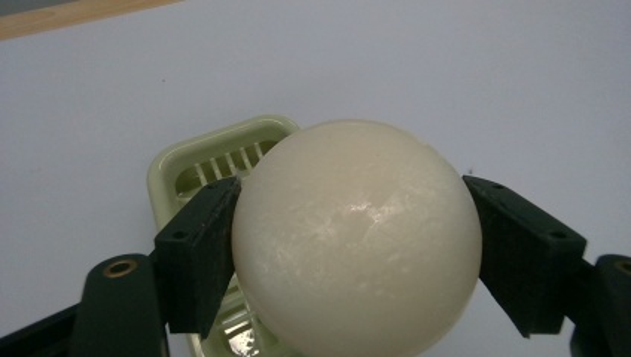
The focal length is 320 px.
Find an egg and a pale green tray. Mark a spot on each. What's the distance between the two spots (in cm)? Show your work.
Egg: at (357, 235), depth ≈ 7.1 cm
Pale green tray: at (218, 155), depth ≈ 18.0 cm
Difference across the image ≈ 6.9 cm
Depth difference = 18.0 - 7.1 = 10.9 cm
Distance = √(difference across the image² + depth difference²) = √(6.9² + 10.9²) = 12.9 cm
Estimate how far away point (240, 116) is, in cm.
22.4
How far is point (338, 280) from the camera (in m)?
0.069
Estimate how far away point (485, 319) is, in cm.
16.7
